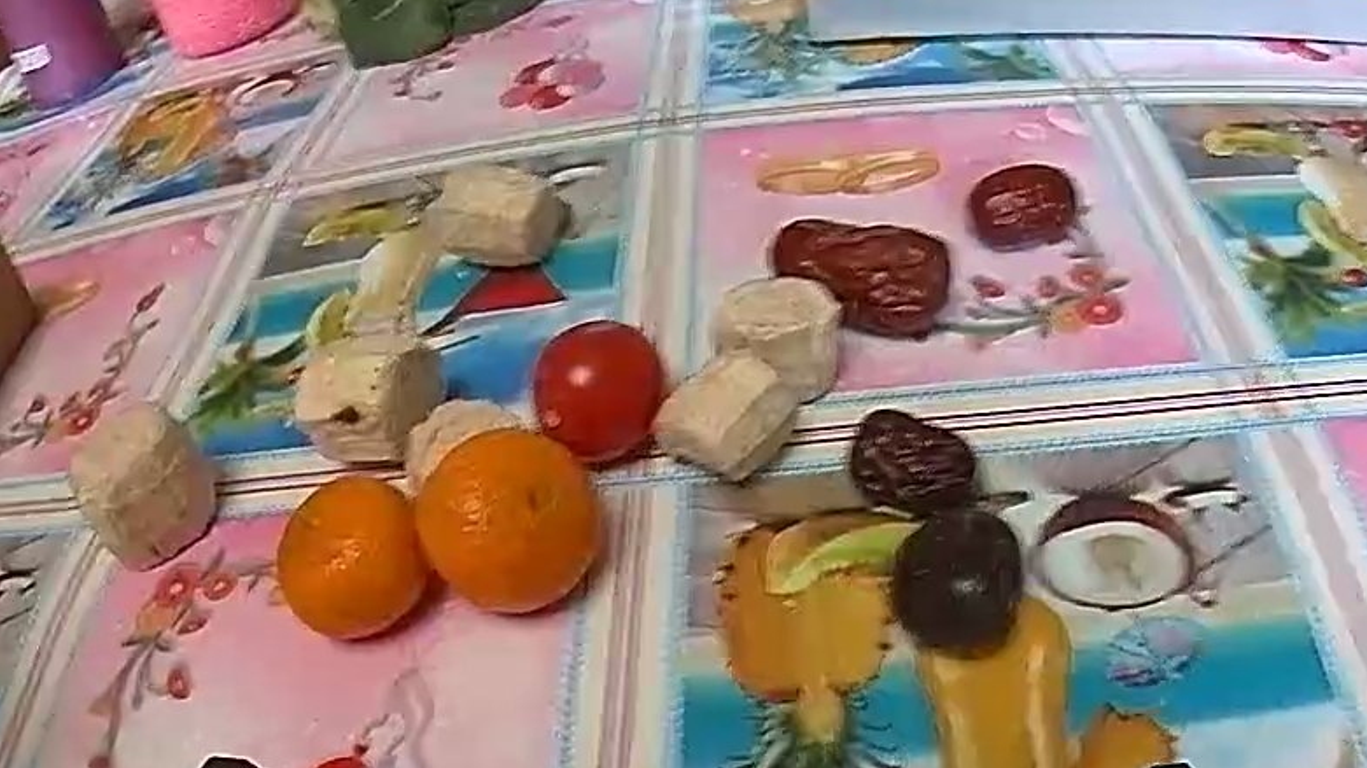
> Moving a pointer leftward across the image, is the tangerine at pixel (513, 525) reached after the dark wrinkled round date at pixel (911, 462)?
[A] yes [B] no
[A] yes
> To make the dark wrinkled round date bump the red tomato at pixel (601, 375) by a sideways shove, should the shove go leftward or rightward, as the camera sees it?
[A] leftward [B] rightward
[A] leftward
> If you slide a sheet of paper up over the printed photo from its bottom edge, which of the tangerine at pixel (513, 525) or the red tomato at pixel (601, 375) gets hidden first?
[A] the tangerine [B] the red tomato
[A] the tangerine
